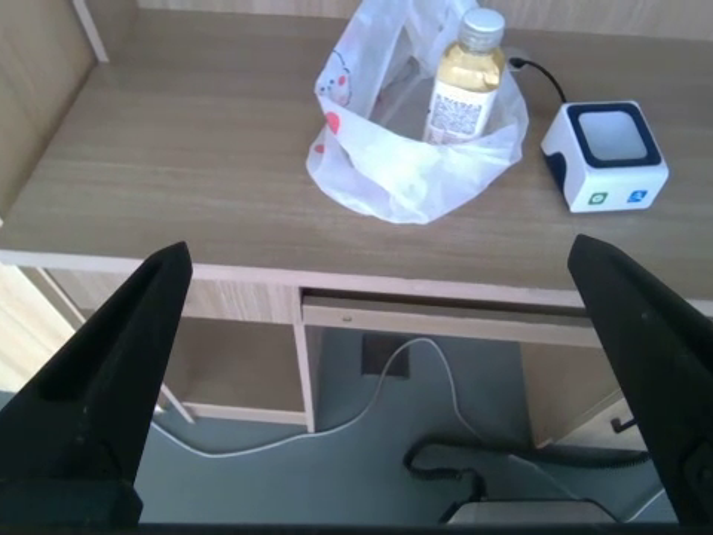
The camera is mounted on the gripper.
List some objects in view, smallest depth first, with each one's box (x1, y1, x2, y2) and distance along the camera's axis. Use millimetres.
- plastic bottle: [423, 7, 505, 144]; 452 mm
- white plastic bag: [306, 0, 527, 224]; 482 mm
- black cable: [403, 435, 651, 523]; 1067 mm

